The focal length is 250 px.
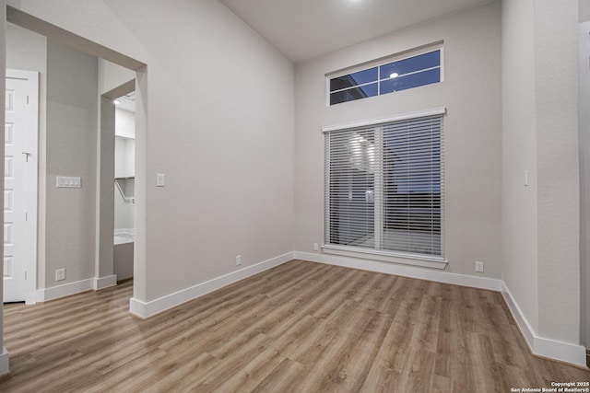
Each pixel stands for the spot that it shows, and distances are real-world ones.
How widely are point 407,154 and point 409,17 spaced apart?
1771mm

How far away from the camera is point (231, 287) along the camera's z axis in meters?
3.06

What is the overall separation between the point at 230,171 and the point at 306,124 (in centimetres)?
184

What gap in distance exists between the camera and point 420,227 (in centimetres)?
344

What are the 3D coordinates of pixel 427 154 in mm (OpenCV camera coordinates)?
(1783, -571, 3365)

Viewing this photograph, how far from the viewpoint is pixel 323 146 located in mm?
4211

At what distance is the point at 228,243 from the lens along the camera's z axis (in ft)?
10.4

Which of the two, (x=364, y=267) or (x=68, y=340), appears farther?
(x=364, y=267)

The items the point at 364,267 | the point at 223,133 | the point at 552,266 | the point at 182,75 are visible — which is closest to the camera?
the point at 552,266

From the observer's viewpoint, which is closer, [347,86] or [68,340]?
[68,340]

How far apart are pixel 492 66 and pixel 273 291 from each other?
373 centimetres

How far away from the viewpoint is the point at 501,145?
2.91m

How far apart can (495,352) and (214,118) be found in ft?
11.1

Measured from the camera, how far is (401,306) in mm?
2561

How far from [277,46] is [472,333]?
4.39m

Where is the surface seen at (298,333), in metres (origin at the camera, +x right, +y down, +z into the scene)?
(0.03, 1.12, 2.03)

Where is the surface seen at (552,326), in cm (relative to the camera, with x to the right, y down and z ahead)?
(176, 89, 171)

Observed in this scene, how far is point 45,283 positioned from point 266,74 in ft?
12.5

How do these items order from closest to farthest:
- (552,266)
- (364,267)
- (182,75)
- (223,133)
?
(552,266) < (182,75) < (223,133) < (364,267)

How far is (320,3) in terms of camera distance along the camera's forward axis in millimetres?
3051

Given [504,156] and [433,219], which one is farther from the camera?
[433,219]

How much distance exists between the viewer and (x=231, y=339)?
195 centimetres

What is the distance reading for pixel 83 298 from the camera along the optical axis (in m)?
2.76
